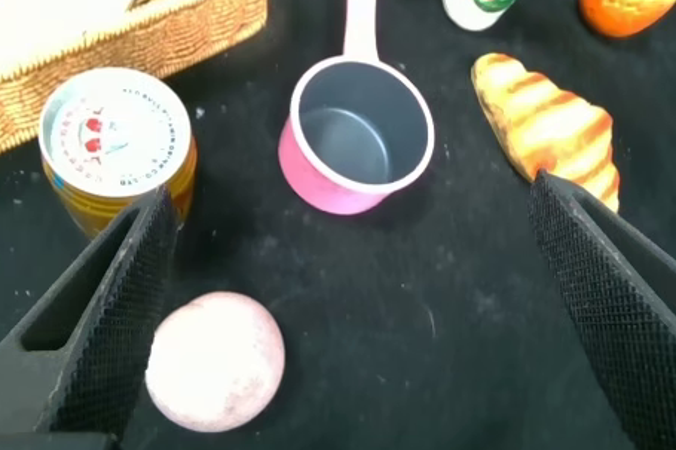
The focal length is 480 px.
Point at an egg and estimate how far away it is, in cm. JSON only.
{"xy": [219, 354], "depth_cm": 22.2}
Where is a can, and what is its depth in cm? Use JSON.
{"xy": [116, 137], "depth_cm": 20.3}
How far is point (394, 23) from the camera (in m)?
0.378
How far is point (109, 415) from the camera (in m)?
0.084
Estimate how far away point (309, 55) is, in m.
0.347
